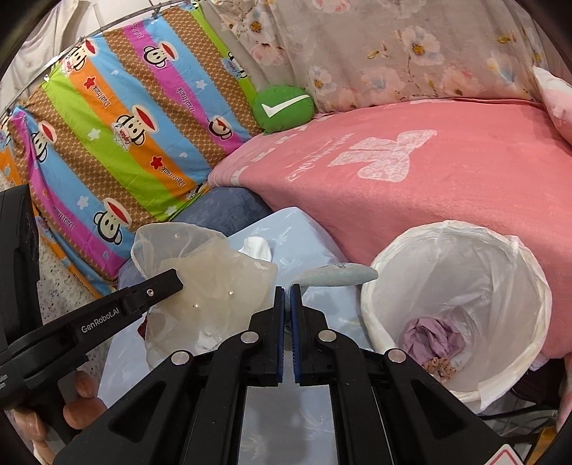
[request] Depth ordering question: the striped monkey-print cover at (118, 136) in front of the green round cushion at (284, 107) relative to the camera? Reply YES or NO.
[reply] YES
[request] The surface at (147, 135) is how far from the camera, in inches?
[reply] About 31.1 in.
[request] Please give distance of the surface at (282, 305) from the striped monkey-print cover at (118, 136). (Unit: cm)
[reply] roughly 108.6 cm
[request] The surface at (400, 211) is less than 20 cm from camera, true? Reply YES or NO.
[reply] NO
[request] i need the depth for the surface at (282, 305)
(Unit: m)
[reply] 0.105 m or so.
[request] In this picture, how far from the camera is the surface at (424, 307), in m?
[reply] Estimated at 0.354 m.
